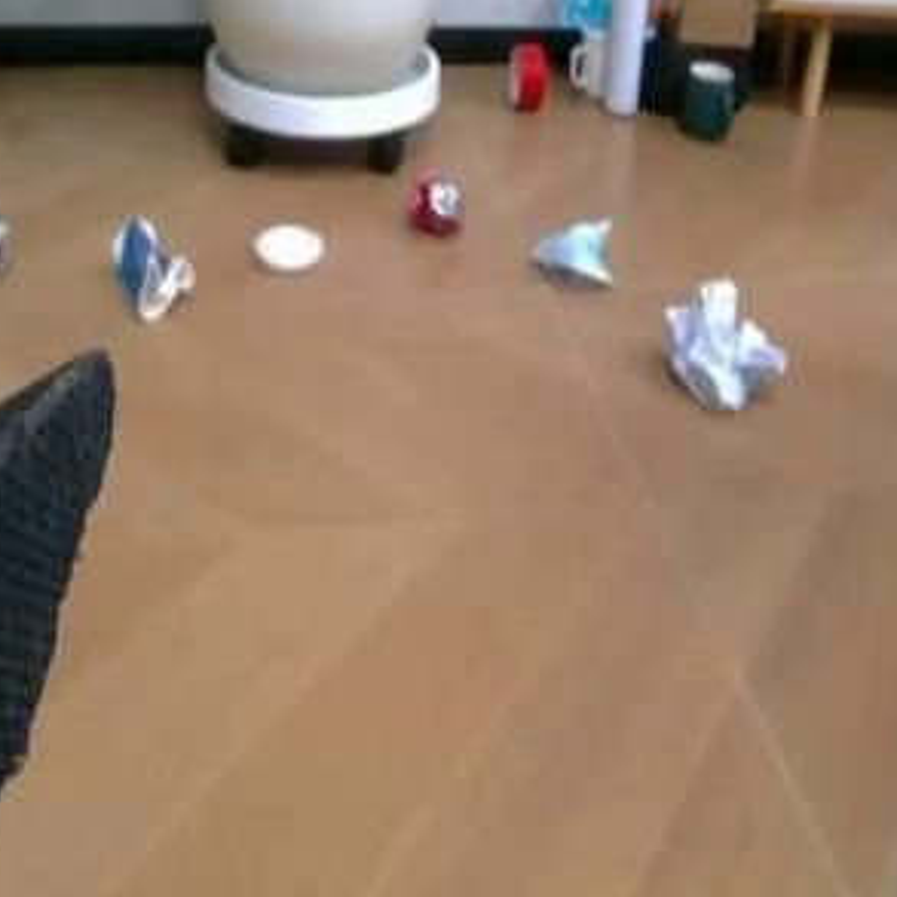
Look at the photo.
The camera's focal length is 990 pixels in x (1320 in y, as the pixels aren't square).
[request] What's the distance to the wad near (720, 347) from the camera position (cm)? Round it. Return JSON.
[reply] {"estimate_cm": 111}
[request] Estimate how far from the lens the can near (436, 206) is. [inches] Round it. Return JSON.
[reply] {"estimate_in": 54}
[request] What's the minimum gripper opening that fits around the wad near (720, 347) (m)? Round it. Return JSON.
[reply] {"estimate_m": 0.11}
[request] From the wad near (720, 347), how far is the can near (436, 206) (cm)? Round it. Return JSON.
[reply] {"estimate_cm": 44}
